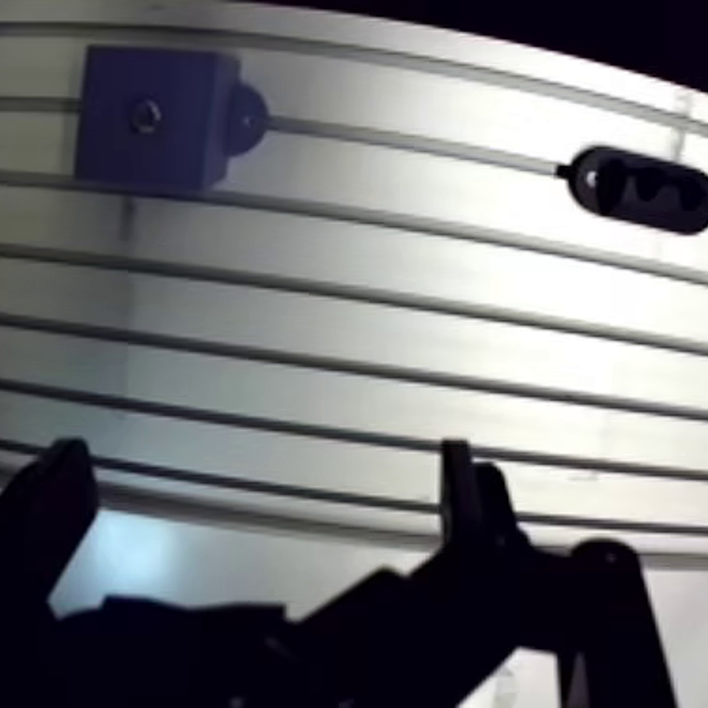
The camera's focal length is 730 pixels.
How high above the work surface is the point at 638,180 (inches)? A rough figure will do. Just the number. 1
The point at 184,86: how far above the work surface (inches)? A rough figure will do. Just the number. 3
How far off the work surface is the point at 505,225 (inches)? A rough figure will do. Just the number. 0
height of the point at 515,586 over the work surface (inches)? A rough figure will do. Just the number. 14
